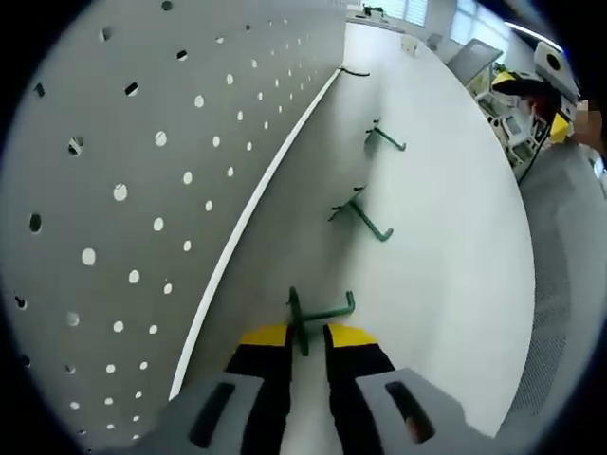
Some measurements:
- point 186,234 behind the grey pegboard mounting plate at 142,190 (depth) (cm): 3.5
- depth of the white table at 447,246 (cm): 14.4
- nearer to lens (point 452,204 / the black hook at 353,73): point 452,204
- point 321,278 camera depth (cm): 13.7
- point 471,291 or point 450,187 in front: point 471,291
